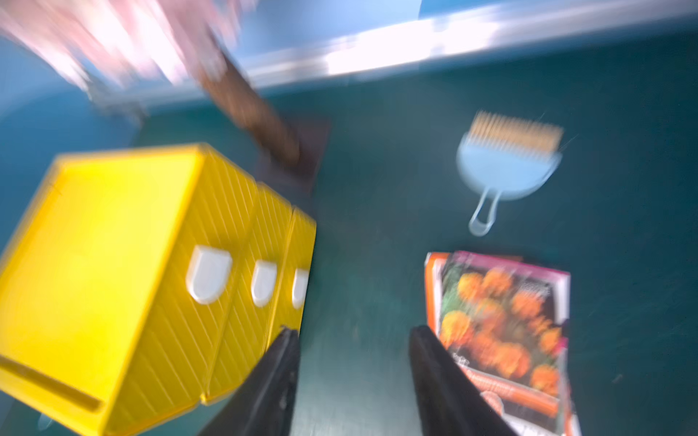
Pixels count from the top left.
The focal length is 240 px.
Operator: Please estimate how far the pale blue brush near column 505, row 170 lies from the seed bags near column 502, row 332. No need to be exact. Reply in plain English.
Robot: Just about 198 millimeters.
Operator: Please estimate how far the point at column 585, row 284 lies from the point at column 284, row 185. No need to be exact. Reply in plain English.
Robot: Just about 442 millimeters.
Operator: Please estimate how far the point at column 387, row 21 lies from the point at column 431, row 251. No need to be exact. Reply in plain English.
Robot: Just about 362 millimeters.
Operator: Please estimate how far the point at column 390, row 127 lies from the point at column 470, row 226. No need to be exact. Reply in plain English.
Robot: Just about 204 millimeters.
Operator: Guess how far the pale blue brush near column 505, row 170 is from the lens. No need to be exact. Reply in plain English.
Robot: The pale blue brush near column 505, row 170 sits about 341 millimeters away.
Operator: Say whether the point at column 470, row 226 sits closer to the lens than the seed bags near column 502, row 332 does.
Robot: nope
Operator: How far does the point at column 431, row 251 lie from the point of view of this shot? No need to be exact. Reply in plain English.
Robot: 339 millimeters or so.
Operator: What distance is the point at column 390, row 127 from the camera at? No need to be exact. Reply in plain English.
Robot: About 429 millimeters.
